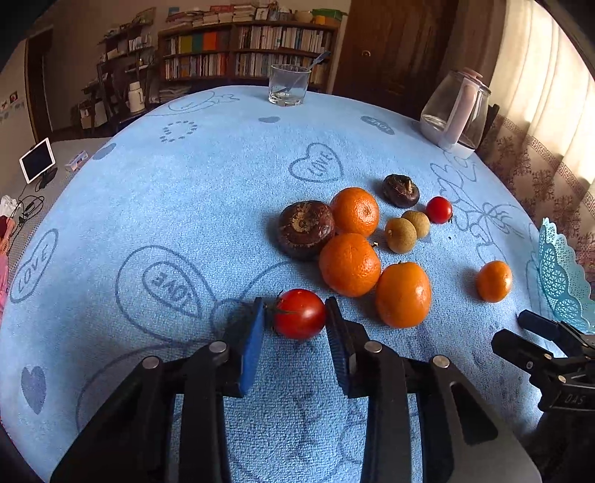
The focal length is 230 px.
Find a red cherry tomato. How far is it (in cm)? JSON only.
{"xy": [300, 314], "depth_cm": 10.5}
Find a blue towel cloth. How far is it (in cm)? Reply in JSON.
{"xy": [148, 208], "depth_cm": 16.0}
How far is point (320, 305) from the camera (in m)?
0.111
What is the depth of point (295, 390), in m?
0.099
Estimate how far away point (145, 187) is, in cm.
17.3
